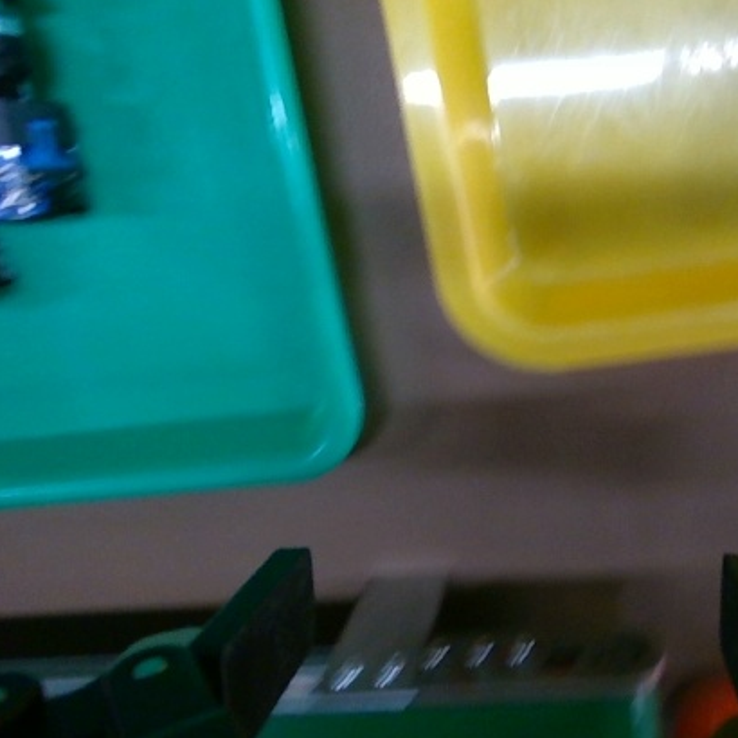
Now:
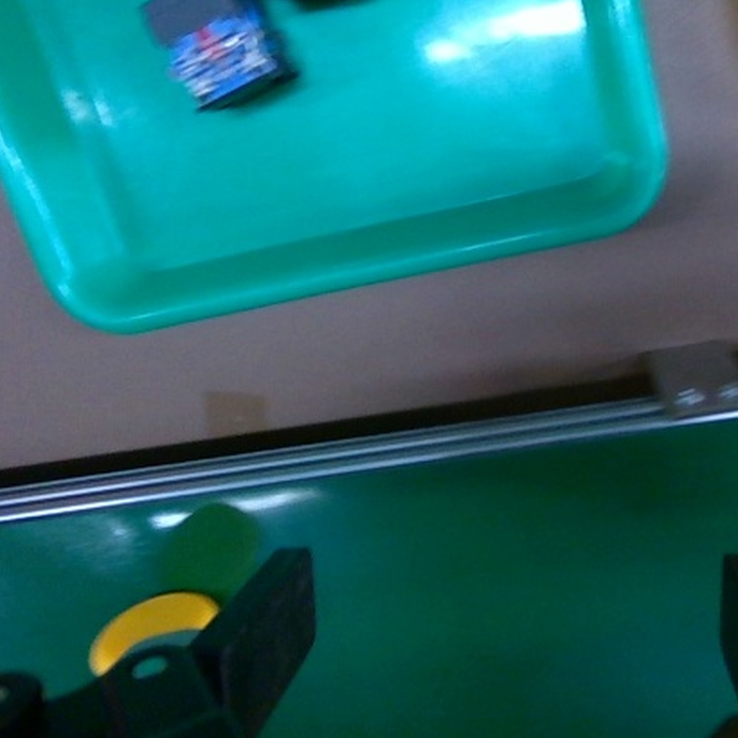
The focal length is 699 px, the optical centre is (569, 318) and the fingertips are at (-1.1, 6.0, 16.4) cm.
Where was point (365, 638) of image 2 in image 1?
out of view
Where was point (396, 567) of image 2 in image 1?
out of view
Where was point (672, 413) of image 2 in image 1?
[324, 690]
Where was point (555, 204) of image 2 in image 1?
[261, 435]
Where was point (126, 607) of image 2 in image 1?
out of view
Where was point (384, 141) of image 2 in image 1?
[100, 351]
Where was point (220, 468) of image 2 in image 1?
out of view
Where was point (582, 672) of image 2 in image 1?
out of view
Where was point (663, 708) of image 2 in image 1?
out of view
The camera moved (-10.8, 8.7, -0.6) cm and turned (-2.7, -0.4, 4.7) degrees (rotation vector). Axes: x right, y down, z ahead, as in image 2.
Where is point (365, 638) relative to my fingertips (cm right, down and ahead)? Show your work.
Match in image 1: out of view, so can't triangulate
Estimated depth: about 26.7 cm
Right of the camera: about -7.9 cm
Down from the camera: about 12.4 cm
Offset = (right, down, depth) - fingertips = (-7.9, 12.4, 26.7) - (-1.1, 6.0, 16.4) = (-6.8, 6.4, 10.3) cm
Between the fingers? no
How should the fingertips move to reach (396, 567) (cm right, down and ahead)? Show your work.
Match in image 1: out of view, so can't triangulate
Estimated depth: about 25.7 cm
Right of the camera: about -6.4 cm
Down from the camera: about 9.3 cm
Offset = (right, down, depth) - fingertips = (-6.4, 9.3, 25.7) - (-1.1, 6.0, 16.4) = (-5.3, 3.3, 9.3) cm
Between the fingers? no
